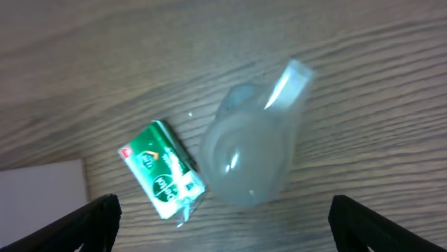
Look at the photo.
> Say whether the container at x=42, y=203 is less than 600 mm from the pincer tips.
yes
